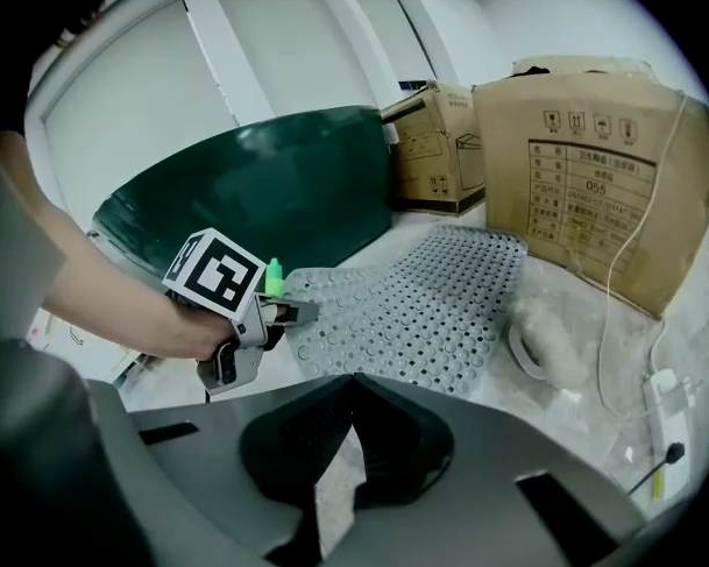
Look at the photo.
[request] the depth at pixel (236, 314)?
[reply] About 13.9 centimeters.
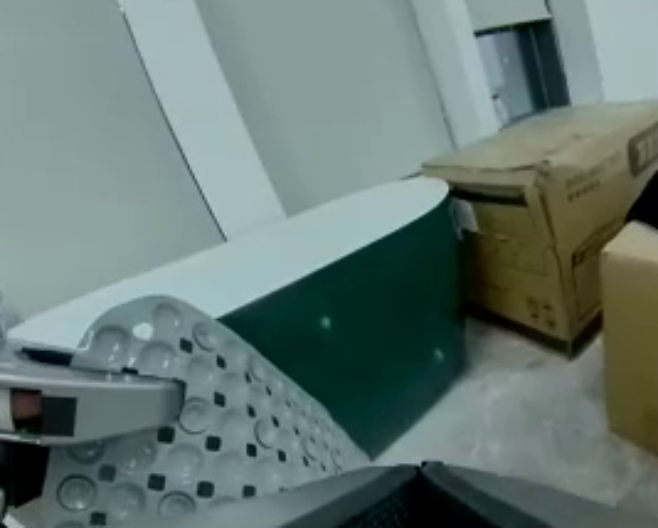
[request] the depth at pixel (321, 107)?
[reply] About 132.1 centimeters.
